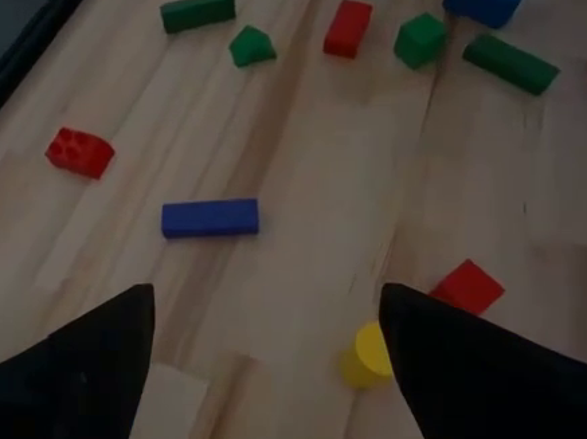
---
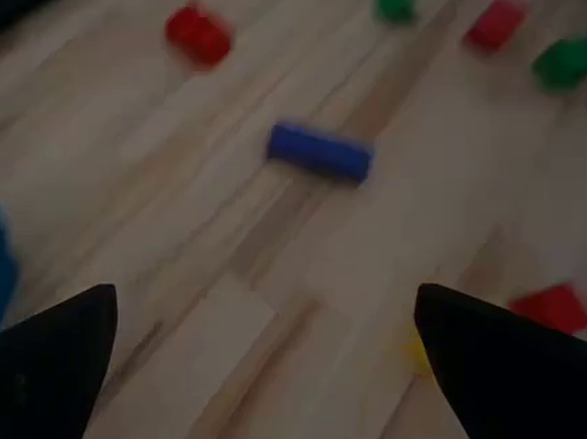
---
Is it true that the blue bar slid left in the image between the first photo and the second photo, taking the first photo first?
No

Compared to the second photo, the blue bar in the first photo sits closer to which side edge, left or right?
Left

